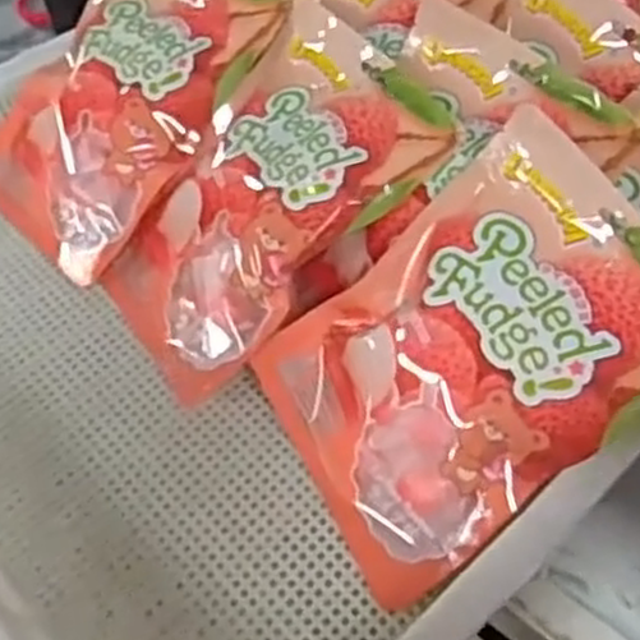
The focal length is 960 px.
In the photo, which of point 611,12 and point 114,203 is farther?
point 114,203

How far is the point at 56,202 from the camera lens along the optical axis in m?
0.64

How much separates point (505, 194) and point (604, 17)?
13.7 centimetres

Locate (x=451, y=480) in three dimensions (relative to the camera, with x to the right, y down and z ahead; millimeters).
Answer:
(64, 76, 471)

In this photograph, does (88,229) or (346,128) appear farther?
(88,229)

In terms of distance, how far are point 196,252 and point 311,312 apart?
0.09 metres

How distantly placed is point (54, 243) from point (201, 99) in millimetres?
135

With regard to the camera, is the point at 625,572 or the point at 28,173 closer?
the point at 625,572

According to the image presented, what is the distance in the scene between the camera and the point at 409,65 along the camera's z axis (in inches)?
21.47

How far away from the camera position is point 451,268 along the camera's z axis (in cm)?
47.5

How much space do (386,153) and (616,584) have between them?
26.1cm

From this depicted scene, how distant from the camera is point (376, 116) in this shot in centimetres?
53.9

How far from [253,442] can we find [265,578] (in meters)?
0.07

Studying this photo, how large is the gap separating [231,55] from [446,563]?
1.070 ft

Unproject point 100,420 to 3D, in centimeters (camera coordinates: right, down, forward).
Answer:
(-12.0, 5.4, 55.6)

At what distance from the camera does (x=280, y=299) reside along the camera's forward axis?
538 mm

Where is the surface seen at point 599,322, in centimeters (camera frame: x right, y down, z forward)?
(13.4, 0.1, 45.0)

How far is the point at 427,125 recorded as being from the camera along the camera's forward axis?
1.714 feet

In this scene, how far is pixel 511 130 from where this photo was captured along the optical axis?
1.559 ft

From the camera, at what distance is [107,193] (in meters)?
0.61

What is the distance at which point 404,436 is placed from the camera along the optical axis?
18.96 inches
